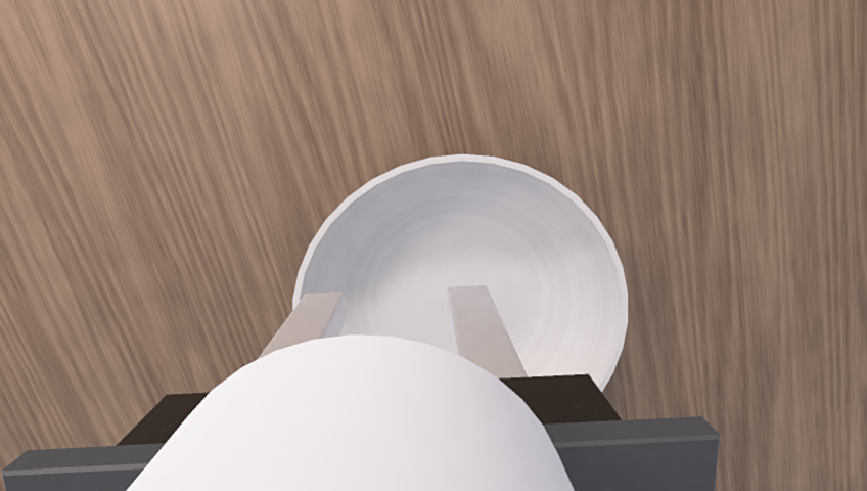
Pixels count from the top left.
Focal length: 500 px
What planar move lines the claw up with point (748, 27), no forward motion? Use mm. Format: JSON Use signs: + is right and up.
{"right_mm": 174, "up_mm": 109}
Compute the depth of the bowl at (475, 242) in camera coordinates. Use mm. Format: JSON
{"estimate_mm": 273}
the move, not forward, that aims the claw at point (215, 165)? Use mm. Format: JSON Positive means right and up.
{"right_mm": -99, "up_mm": 41}
